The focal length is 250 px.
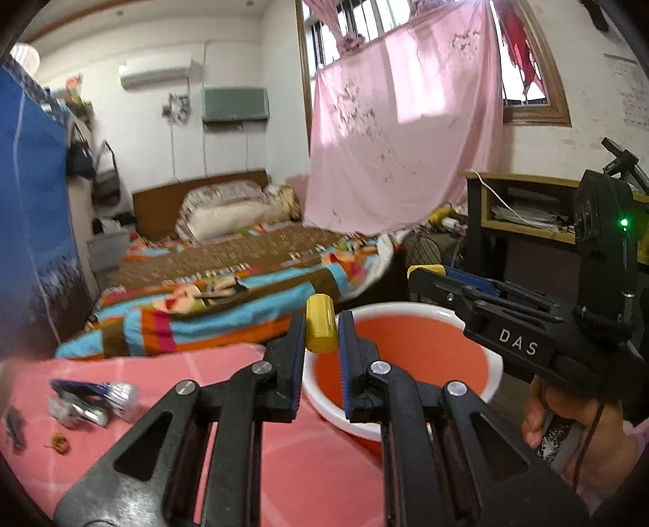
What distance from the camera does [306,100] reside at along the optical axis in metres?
1.72

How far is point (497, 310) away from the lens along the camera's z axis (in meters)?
0.09

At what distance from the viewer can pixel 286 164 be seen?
7.445 feet

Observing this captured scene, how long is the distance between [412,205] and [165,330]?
1155 millimetres

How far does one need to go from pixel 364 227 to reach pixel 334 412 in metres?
1.30

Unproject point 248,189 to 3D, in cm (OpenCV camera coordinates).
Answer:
(-62.1, -60.3, 204.3)

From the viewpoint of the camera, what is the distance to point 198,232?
1.73 meters

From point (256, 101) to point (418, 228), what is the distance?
7.776ft

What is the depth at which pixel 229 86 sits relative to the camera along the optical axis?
2.14 m

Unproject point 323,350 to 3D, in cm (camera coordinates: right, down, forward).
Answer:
(0.2, 4.2, 10.9)

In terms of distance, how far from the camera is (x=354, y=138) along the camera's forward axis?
1.42 metres

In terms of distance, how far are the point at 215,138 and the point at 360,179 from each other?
1.73 m

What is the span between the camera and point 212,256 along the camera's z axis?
1.30 m

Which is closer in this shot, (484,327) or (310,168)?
(484,327)

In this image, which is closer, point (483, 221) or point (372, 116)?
point (483, 221)

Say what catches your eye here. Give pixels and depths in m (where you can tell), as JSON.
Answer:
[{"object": "pink checked tablecloth", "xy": [227, 365], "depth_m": 0.285}, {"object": "wooden desk", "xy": [523, 202], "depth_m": 0.530}, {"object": "pink sheet", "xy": [401, 133], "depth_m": 1.118}, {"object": "yellow cylinder", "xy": [320, 324], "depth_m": 0.111}, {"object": "colourful quilt", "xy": [227, 283]}]

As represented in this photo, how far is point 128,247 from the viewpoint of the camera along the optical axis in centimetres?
159.2

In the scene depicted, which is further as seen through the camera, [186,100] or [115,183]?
[186,100]
